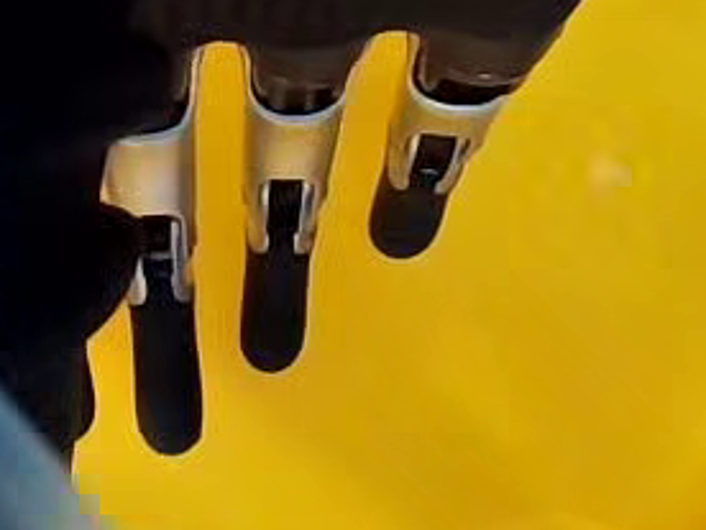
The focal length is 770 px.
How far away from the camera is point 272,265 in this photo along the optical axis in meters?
0.151

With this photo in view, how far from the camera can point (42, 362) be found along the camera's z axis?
56mm

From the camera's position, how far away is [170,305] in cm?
14.0

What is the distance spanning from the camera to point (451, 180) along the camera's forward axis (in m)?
0.144

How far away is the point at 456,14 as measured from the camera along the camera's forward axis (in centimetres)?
8.2

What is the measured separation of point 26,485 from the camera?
0.185 ft

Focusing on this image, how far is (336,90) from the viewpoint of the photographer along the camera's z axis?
0.124 meters

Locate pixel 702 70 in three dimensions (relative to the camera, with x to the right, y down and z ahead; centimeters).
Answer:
(8.0, -4.3, 22.2)

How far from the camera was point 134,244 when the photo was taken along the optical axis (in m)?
0.069

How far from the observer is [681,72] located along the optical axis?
0.718 feet

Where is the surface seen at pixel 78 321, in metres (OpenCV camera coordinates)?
(-0.021, 0.004, 0.059)
